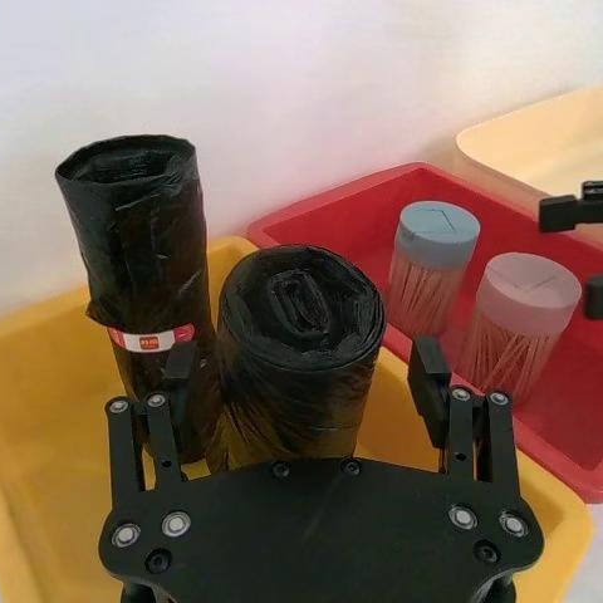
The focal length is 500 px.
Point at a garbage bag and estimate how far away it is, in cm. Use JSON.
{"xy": [131, 189], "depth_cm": 16.4}
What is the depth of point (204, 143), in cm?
28.6
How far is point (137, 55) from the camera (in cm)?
23.6
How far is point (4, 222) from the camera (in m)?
0.23
